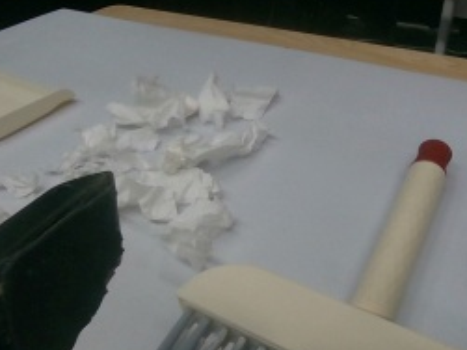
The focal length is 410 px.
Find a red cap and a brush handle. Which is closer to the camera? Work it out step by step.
Red cap: at (436, 151), depth ≈ 25.8 cm
Brush handle: at (386, 274), depth ≈ 20.5 cm
Depths: 20.5 < 25.8
Answer: brush handle
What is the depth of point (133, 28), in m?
0.531
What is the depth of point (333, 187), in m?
0.267
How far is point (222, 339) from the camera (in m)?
0.185
